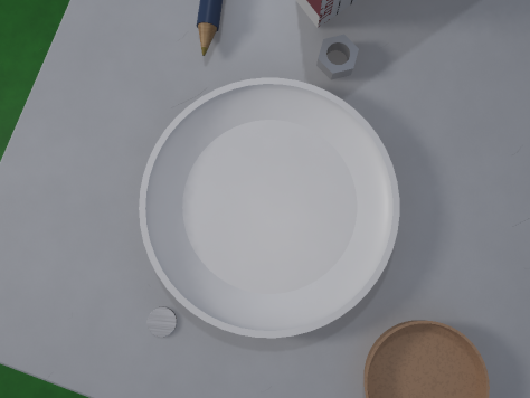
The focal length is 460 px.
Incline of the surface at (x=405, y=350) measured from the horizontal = 0 deg
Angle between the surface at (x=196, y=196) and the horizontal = 0 deg
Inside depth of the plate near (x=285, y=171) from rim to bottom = 13 mm
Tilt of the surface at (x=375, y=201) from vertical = 63 deg
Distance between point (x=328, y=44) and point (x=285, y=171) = 94 mm
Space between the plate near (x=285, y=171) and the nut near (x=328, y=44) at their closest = 15 mm
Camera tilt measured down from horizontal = 85 deg
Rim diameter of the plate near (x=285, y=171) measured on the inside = 163 mm
